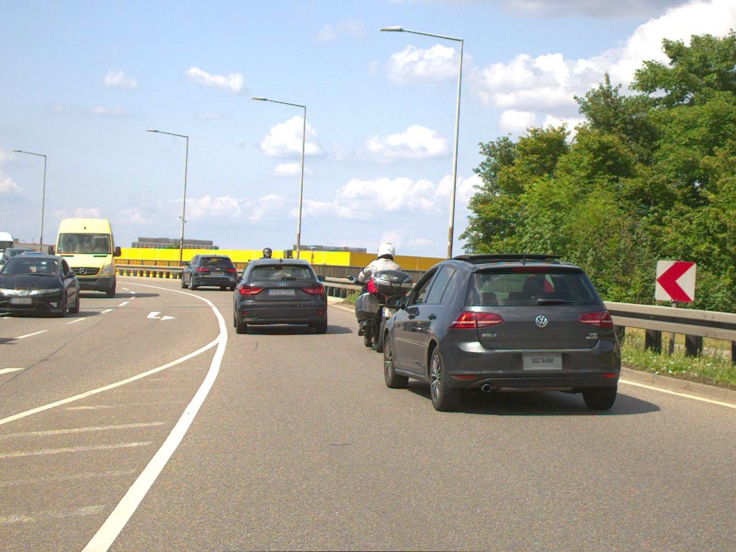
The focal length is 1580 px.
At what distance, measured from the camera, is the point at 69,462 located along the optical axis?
37.0 ft

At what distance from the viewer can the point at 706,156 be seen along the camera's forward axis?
44962 mm

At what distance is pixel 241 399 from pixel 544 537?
8082mm

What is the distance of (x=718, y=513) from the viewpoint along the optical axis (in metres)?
9.18

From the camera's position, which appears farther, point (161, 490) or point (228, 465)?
point (228, 465)

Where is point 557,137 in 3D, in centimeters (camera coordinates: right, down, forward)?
(572, -415, 4757)

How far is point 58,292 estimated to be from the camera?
36379 mm

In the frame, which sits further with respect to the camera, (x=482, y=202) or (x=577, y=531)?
(x=482, y=202)

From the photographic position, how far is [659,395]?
17.2 metres

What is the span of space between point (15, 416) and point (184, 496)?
5164 millimetres

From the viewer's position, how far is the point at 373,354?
77.4 feet

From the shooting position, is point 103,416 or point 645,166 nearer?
point 103,416

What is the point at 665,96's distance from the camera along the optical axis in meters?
52.5

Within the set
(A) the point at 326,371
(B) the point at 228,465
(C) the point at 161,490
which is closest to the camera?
(C) the point at 161,490

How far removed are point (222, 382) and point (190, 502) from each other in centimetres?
869

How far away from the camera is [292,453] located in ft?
39.2

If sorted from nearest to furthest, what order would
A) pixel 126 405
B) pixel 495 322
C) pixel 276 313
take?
pixel 495 322, pixel 126 405, pixel 276 313

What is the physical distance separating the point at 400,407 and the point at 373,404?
45cm

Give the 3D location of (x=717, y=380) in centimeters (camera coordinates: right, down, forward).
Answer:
(380, 113, 1721)

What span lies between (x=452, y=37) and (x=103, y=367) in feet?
105

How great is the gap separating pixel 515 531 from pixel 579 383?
5.22 meters

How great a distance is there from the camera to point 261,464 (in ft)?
36.8

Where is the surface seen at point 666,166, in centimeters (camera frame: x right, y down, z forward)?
(876, -319, 4636)
